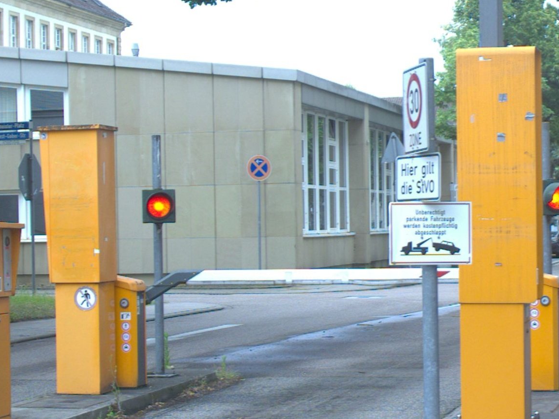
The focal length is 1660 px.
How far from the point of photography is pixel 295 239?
128 ft

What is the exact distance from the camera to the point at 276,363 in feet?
54.9

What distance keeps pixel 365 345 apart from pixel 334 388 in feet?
15.7

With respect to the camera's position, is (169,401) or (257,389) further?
(257,389)

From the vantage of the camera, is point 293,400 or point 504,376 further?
point 293,400

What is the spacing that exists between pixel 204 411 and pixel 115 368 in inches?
30.3

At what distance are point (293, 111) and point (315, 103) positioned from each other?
705mm

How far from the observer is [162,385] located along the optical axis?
1376 cm

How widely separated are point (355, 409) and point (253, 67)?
27.0 metres

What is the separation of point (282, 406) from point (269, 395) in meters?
0.75

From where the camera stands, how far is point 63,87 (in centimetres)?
4073

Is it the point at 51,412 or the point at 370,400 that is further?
the point at 370,400

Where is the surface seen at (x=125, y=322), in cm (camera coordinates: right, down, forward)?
(-122, 89, 1318)

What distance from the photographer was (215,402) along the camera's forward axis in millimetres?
13374

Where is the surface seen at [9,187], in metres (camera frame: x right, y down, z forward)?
(-6.62, -0.53, 40.87)

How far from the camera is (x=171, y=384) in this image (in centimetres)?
1377

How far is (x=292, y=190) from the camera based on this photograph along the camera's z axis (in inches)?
1536

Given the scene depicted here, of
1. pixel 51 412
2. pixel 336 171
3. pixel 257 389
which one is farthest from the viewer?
pixel 336 171

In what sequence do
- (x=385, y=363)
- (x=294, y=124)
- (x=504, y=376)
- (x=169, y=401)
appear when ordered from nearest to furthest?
1. (x=504, y=376)
2. (x=169, y=401)
3. (x=385, y=363)
4. (x=294, y=124)

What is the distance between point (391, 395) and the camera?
534 inches

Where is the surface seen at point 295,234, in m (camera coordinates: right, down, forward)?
(0.37, 0.60, 39.00)

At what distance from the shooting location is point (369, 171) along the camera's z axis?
46.3 meters

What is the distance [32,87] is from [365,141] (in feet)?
33.4
